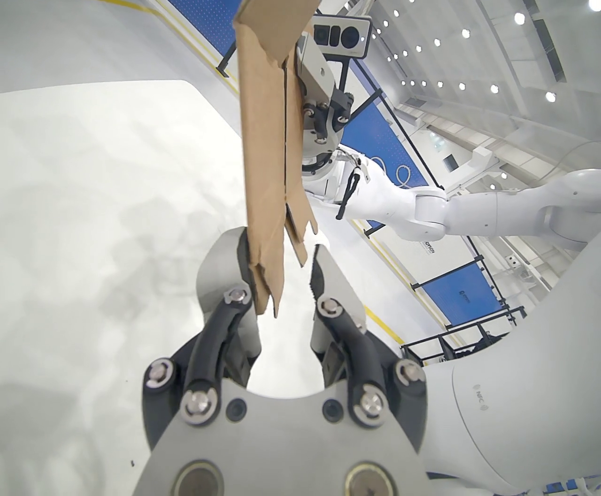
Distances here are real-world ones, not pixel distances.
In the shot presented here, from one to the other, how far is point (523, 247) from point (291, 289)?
242.73 inches

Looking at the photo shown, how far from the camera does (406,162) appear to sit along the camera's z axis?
107.04 inches

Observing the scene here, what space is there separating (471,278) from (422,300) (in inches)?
31.17

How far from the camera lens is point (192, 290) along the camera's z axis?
28.5 cm

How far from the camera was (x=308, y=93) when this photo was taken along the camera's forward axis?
0.530 ft

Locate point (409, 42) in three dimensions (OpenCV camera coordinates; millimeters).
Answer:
(2776, -4747, 4716)

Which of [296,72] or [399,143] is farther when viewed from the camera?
[399,143]

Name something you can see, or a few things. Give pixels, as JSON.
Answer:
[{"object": "carton", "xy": [262, 140]}]

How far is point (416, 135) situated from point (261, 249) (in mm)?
6600

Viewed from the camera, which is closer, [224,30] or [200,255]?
[200,255]

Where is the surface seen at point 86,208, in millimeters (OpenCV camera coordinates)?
(-218, -47, 233)

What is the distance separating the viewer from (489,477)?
0.291 metres

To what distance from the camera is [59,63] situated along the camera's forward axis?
3.243 ft

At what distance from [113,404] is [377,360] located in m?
0.221

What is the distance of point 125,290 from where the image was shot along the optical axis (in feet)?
0.741

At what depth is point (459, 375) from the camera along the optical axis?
373 mm

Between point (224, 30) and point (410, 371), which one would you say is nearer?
point (410, 371)

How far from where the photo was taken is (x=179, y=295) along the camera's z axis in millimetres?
269
